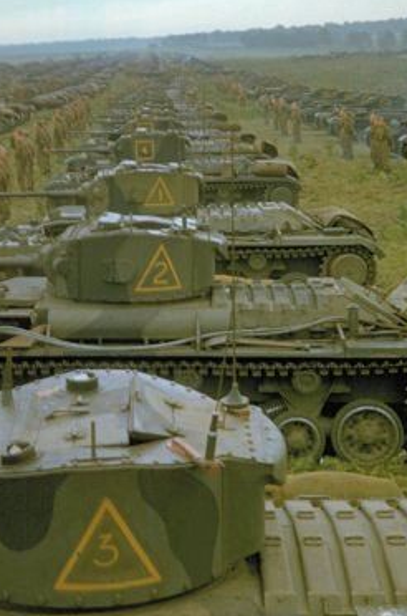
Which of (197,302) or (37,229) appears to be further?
(37,229)

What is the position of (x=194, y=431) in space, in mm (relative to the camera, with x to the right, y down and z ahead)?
(-52, 689, 6062)

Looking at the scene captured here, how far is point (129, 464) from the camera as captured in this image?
219 inches

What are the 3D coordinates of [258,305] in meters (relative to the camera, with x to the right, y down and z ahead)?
(0.61, -0.03, 11.82)

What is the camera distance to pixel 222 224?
722 inches

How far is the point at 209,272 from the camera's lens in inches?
478

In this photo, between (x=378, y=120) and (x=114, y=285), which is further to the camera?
(x=378, y=120)

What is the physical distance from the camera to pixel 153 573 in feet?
18.6

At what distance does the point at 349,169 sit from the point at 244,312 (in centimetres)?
2499

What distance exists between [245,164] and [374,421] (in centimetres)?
1418

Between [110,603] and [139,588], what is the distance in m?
0.17

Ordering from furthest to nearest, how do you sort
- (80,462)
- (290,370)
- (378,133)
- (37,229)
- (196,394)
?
(378,133)
(37,229)
(290,370)
(196,394)
(80,462)

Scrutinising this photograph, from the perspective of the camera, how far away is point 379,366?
11.4 m

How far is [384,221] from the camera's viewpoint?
2630 centimetres

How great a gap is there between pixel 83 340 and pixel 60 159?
92.4ft

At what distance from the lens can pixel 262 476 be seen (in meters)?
5.83

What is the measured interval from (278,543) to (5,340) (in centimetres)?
597

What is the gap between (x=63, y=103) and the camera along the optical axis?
6234 cm

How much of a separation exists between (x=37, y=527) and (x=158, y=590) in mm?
717

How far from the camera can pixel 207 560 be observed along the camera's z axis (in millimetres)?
5771

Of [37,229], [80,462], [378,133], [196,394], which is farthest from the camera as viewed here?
[378,133]

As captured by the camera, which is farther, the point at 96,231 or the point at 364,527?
the point at 96,231

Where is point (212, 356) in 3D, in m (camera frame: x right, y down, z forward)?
(0.09, 0.51, 11.35)
